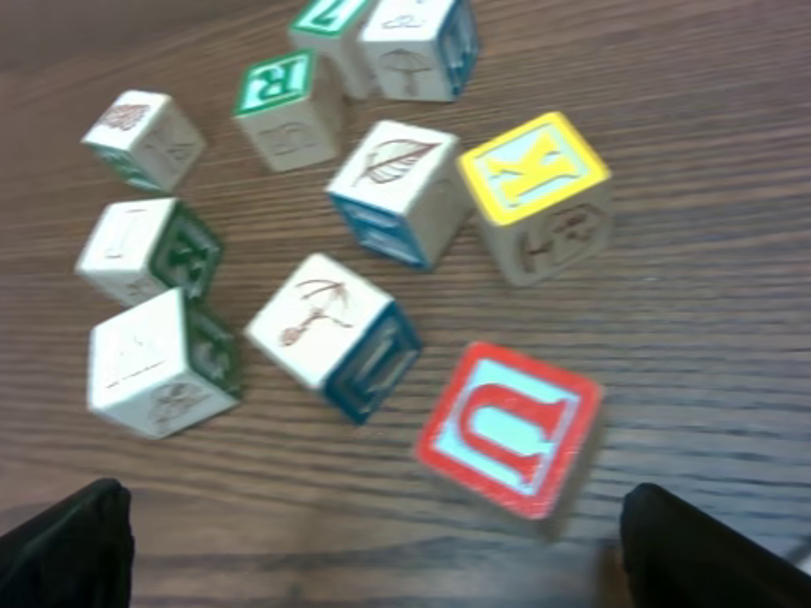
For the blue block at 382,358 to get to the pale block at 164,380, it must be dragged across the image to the left.
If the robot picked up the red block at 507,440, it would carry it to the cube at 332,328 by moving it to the left in the frame.
